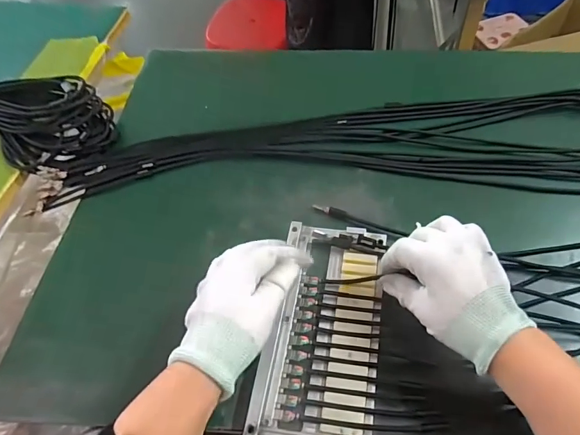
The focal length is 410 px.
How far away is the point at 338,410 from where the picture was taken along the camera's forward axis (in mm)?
332

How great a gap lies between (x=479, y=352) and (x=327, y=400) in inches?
5.15

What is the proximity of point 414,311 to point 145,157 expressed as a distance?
0.362 m

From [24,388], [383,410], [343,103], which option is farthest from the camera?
[343,103]

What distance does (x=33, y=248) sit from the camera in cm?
56.6

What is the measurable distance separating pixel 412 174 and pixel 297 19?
0.699 m

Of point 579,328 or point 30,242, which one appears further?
point 30,242

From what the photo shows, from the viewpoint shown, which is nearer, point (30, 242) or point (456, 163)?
point (456, 163)

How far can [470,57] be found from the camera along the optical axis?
2.158ft

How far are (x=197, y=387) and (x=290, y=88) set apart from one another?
0.546m

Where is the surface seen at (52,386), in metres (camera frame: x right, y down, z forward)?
(-0.206, 0.148, 0.388)

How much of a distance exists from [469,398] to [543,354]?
7.5 centimetres

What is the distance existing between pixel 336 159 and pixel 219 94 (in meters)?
0.265

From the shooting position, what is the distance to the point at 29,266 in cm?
56.4

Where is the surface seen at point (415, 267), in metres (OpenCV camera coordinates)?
(0.100, 0.039, 0.317)

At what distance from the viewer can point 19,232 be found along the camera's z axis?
1.813ft

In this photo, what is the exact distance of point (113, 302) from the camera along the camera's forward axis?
0.431 m

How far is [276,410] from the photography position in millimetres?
340

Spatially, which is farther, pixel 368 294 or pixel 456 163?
pixel 456 163

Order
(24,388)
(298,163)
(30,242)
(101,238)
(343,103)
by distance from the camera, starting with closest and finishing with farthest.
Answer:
(24,388), (101,238), (298,163), (30,242), (343,103)

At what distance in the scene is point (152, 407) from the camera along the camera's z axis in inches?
11.32

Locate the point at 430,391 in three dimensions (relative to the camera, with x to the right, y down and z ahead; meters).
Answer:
(0.116, 0.142, 0.329)

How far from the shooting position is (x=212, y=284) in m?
0.346
